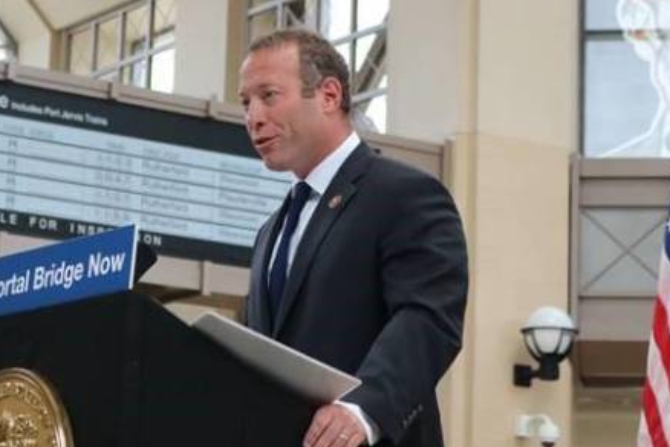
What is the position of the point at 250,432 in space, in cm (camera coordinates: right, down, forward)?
(-14, 34, 318)

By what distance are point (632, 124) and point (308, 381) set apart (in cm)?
1393

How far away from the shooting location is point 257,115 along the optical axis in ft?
11.8

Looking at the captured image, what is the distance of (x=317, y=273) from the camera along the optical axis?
3.58 metres

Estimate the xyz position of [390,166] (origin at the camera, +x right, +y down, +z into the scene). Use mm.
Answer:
(106, -109, 3707)

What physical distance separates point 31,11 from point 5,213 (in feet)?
25.0

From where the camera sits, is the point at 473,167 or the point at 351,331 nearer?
the point at 351,331

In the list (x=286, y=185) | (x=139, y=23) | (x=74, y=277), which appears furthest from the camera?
(x=139, y=23)

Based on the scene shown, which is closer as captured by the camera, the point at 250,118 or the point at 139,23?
the point at 250,118

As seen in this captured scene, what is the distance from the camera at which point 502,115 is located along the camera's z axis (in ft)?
51.6

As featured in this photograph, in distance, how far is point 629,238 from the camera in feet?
51.8

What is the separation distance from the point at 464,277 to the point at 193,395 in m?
0.70

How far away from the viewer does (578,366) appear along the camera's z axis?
16.1 m

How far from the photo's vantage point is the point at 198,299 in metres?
14.9

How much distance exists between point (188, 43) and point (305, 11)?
57.9 inches

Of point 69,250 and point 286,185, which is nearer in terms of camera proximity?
point 69,250

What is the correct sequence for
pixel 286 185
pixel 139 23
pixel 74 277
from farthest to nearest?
1. pixel 139 23
2. pixel 286 185
3. pixel 74 277

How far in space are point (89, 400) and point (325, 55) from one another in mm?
909

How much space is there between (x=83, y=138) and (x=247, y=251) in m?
1.59

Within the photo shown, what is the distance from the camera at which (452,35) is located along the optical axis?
1583 centimetres

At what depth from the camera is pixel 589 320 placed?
15.8 meters

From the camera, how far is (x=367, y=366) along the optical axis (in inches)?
134

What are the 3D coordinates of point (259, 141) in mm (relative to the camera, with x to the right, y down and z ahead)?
(-140, -152, 3612)
